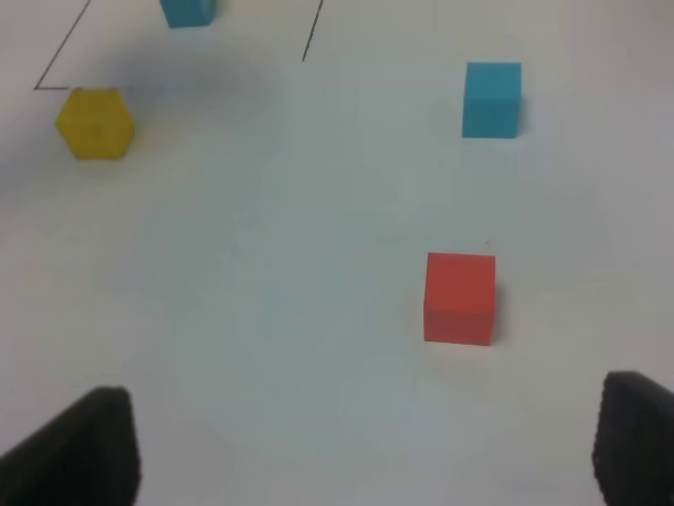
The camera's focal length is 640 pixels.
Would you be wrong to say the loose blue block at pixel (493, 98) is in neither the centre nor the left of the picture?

no

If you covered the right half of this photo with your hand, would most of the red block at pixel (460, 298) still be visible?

no

